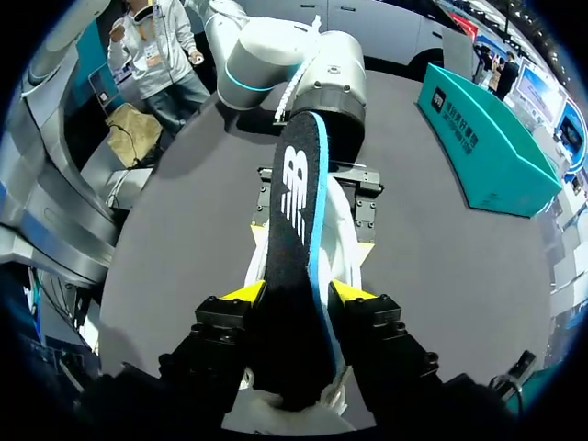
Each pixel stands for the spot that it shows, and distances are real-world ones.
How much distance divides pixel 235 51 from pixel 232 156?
18.2 centimetres

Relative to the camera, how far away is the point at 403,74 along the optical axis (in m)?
1.68

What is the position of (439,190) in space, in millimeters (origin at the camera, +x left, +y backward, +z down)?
(-238, -264, -36)

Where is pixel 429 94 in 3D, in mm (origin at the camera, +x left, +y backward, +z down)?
(-336, -346, -301)

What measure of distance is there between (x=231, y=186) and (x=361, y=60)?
0.29 m

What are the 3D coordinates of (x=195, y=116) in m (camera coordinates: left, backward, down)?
(0.272, -0.420, -0.253)

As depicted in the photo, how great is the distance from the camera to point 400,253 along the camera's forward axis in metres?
0.22

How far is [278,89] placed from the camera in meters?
0.46

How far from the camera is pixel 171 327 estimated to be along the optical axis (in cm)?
17.6

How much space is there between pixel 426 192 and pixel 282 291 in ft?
0.91

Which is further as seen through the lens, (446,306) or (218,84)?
(218,84)

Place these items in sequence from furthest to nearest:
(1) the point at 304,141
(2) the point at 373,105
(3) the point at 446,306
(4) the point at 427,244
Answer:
(2) the point at 373,105, (4) the point at 427,244, (3) the point at 446,306, (1) the point at 304,141

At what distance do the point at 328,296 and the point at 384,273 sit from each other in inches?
5.08

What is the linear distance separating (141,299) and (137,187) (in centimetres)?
64.2

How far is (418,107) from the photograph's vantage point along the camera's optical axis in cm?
41.6

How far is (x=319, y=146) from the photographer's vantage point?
0.10 m

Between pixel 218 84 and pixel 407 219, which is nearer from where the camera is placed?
pixel 407 219

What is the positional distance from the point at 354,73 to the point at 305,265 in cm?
24.0

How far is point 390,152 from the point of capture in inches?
12.32

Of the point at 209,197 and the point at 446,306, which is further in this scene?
the point at 209,197

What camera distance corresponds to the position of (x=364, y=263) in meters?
0.21

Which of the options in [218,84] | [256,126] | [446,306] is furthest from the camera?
[256,126]

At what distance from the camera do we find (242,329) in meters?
0.07
